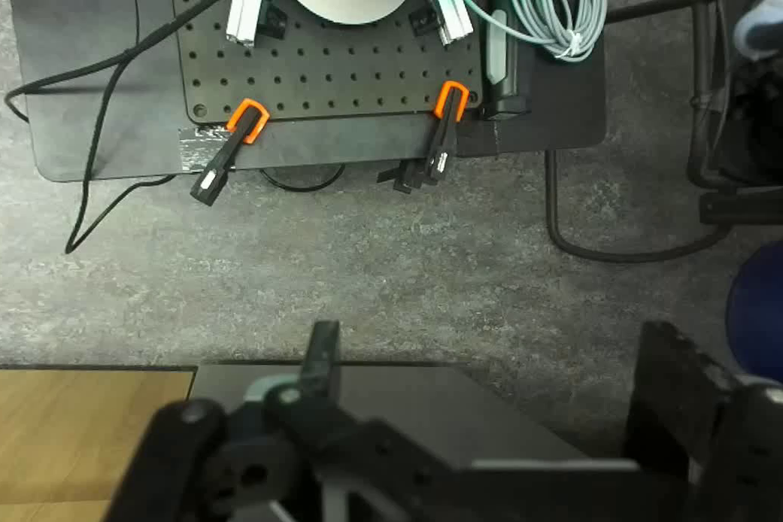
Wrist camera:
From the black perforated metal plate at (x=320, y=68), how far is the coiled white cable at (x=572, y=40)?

276 mm

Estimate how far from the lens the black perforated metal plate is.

545 mm

